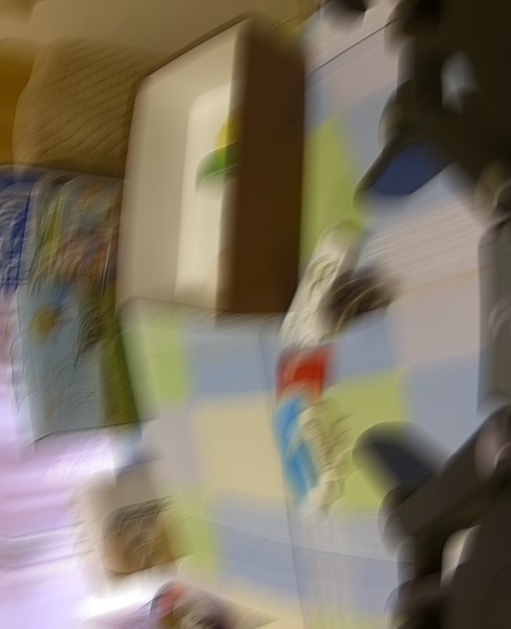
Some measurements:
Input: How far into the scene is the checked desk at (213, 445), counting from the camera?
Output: 62.2 cm
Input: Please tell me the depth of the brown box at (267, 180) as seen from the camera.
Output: 45.4 cm
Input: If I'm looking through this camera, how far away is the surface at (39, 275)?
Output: 75.3 cm
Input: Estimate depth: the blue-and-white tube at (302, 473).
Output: 48.2 cm
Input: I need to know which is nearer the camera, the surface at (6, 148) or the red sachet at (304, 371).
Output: the red sachet at (304, 371)
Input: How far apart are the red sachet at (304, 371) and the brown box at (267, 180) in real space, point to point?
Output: 21.2 cm
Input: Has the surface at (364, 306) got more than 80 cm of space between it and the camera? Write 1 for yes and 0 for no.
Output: 0
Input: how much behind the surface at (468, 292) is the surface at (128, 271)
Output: 24.9 cm
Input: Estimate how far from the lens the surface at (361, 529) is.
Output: 43.9 cm
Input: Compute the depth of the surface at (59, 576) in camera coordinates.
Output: 131.5 cm
